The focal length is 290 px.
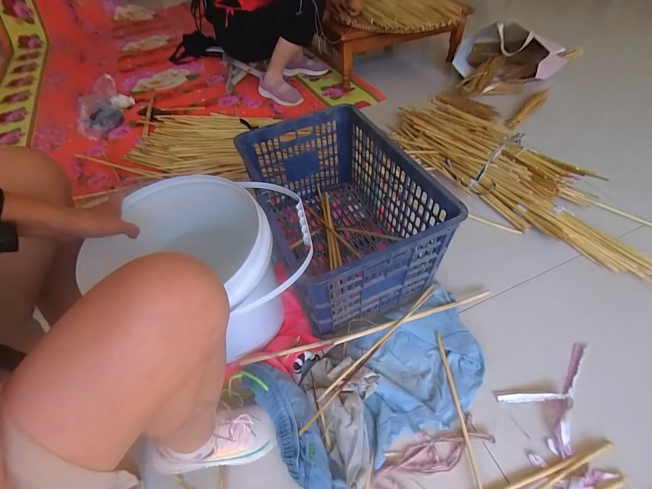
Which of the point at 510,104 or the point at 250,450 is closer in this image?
the point at 250,450

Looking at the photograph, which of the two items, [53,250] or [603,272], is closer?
[53,250]

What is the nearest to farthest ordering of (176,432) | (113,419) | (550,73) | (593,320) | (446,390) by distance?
(113,419), (176,432), (446,390), (593,320), (550,73)

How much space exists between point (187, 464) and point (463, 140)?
3.793ft

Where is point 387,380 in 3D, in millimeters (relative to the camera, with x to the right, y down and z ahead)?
(131, 290, 630)

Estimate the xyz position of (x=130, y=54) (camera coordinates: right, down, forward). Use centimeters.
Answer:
(-124.2, -121.0, 187.4)

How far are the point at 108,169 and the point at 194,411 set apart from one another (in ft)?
3.75

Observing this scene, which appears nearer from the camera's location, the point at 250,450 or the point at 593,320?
the point at 250,450

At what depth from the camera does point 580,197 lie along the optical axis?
0.91 metres

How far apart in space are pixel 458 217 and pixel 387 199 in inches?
11.51

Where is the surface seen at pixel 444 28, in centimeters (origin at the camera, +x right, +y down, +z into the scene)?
(52.8, -95.9, 131.1)

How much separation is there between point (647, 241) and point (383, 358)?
0.83m

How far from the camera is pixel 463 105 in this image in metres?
1.30

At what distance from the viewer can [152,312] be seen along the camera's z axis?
23.4 centimetres

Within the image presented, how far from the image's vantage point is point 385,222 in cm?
85.2

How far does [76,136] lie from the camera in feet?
4.21

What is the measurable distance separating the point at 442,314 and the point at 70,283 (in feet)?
2.40

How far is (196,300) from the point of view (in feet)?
0.82

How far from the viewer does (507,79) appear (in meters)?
1.40

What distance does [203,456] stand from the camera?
49.2 cm

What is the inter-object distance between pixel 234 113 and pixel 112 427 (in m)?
1.43

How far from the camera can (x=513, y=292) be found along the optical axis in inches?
29.84

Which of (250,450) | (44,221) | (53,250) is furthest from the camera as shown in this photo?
(250,450)
